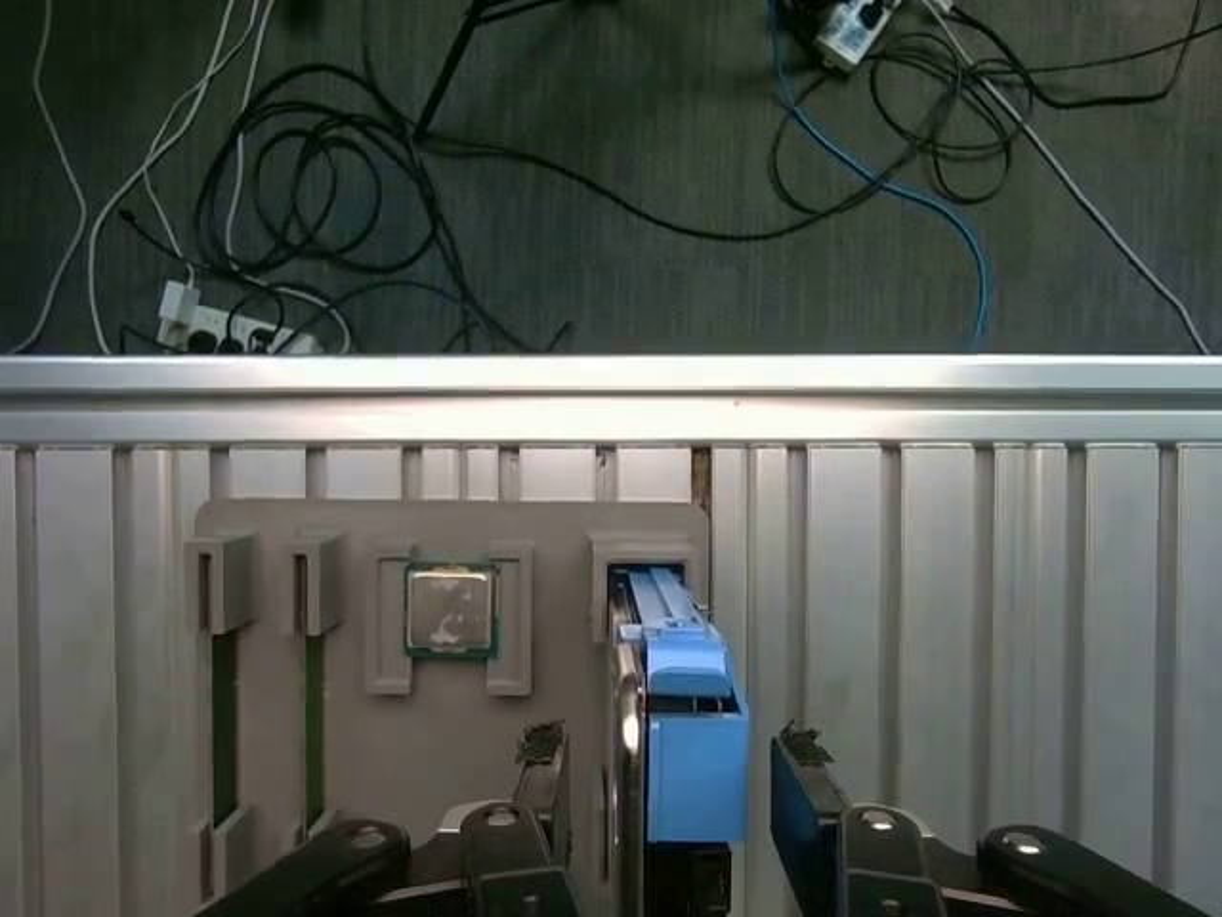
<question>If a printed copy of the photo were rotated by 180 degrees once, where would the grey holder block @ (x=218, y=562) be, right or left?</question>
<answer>Right</answer>
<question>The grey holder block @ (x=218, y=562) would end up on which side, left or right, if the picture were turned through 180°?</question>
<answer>Right</answer>
